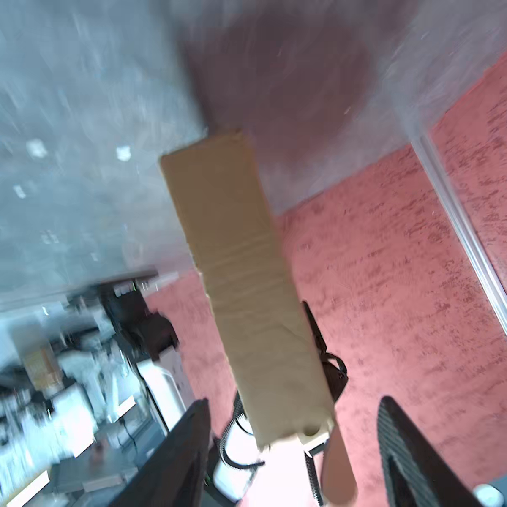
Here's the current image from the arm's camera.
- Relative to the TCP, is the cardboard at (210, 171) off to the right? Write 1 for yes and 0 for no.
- 0
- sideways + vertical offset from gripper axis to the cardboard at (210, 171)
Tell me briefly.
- It's 3.7 cm to the left and 5.9 cm up.
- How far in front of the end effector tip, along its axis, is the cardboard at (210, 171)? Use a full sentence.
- Only counting the approach direction, the cardboard at (210, 171) is forward of the fingertip plane by 7.3 cm.
